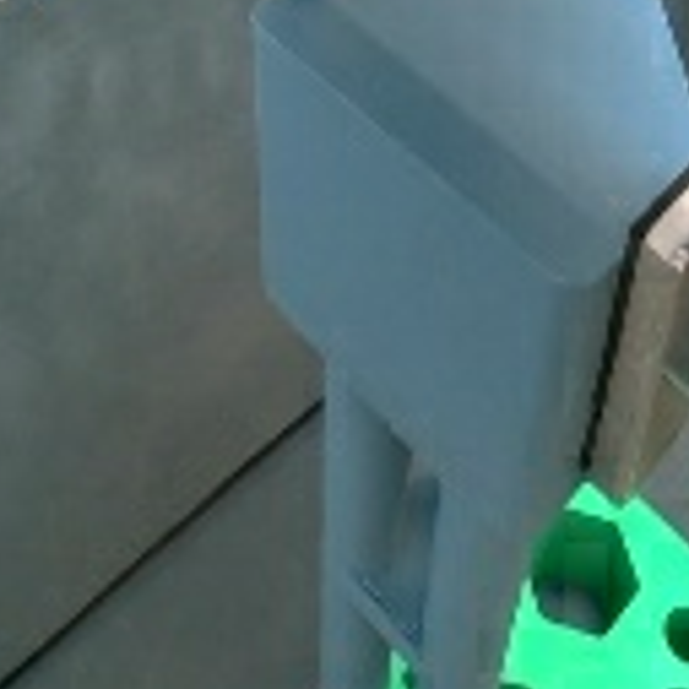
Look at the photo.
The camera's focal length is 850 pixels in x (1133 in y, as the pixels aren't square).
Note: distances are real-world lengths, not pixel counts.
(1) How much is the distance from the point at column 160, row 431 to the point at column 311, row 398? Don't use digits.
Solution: nine centimetres
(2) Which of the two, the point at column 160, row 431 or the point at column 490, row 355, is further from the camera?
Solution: the point at column 160, row 431
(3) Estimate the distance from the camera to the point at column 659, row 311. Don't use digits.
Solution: twelve centimetres
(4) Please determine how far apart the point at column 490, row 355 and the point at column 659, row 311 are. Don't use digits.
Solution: three centimetres
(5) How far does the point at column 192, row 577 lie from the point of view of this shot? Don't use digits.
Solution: forty-four centimetres
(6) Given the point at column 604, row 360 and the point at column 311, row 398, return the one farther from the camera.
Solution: the point at column 311, row 398
